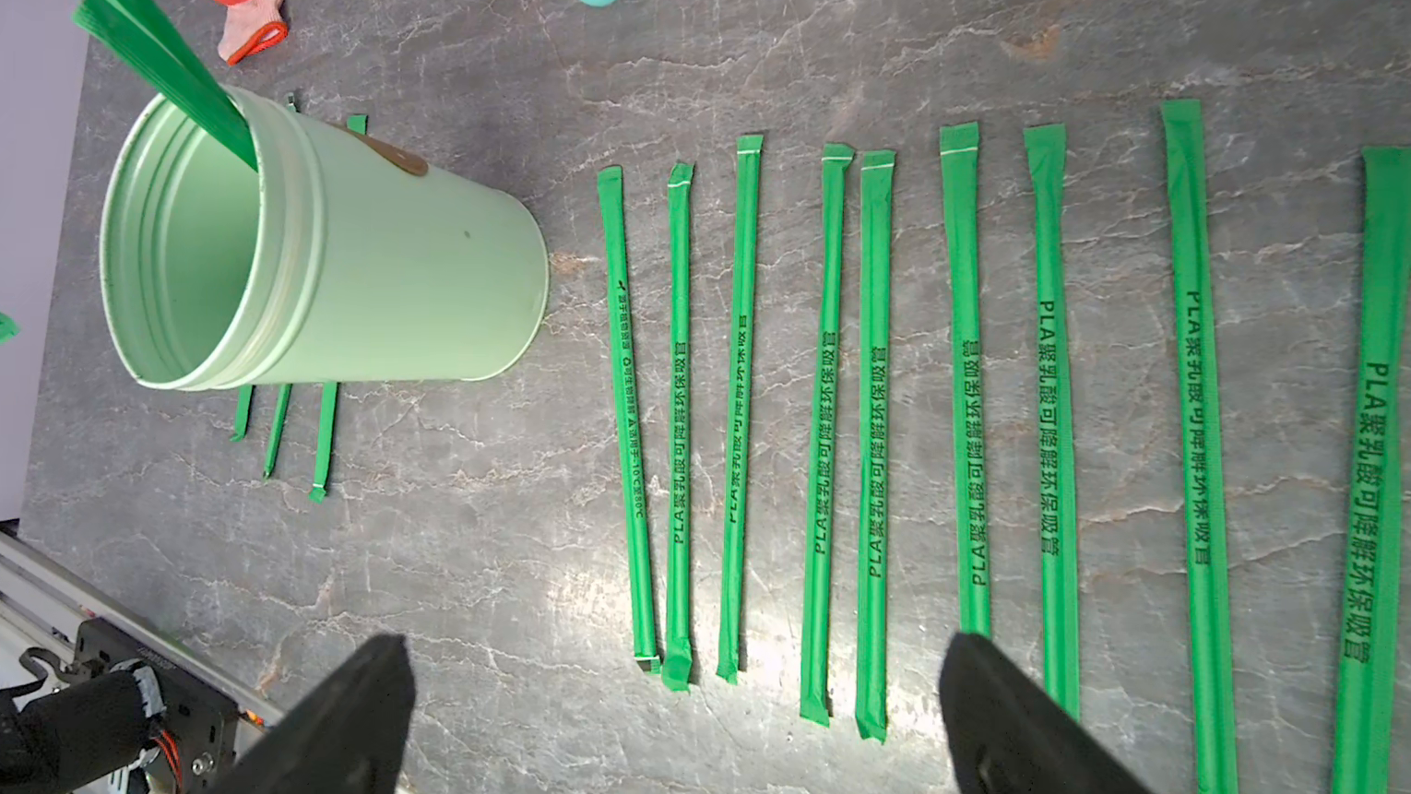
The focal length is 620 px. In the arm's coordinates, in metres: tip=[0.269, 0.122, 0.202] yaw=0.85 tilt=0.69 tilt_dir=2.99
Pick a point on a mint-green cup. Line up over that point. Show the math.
Mint-green cup: pixel (329, 266)
Spot straight below the gripper: (851, 494)
Gap right in the image ~ -0.163 m
Gap up in the image ~ 0.081 m
Image right, in the arm's axes = (cos(yaw), sin(yaw)) = (cos(0.85), sin(0.85)) = (0.660, 0.751)
Image up, in the arm's axes = (-sin(yaw), cos(yaw)) = (-0.751, 0.660)
Move = gap right * image right + gap up * image up = -0.163 * (0.660, 0.751) + 0.081 * (-0.751, 0.660) = (-0.168, -0.069) m
Goal = tip + move = (0.269, 0.122) + (-0.168, -0.069) = (0.101, 0.053) m
Distance to move = sqrt((-0.168)**2 + (-0.069)**2) = 0.182 m
Lined up already (within 0.02 m)? 0.182 >= 0.02, so no
